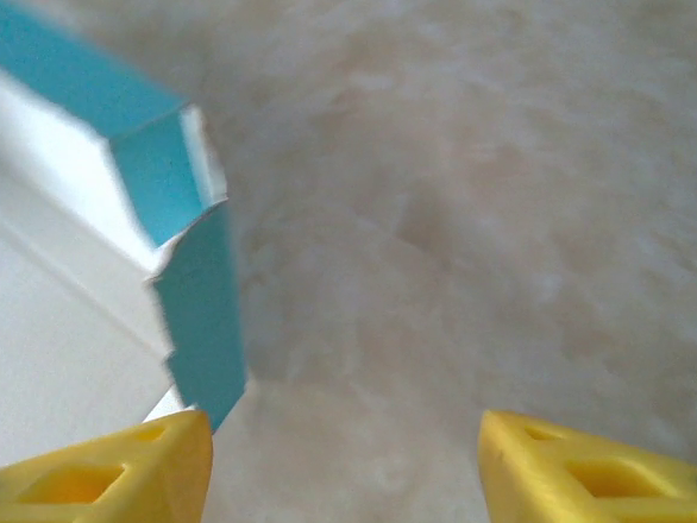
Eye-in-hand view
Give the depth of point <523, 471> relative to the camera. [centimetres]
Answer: ~7.4 centimetres
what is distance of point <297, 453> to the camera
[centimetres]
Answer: ~20.7 centimetres
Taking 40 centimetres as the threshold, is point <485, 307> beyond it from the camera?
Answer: no
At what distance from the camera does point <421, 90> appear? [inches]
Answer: ~11.1 inches
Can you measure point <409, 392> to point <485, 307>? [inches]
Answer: ~2.2 inches
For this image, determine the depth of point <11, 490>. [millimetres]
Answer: ~62 millimetres
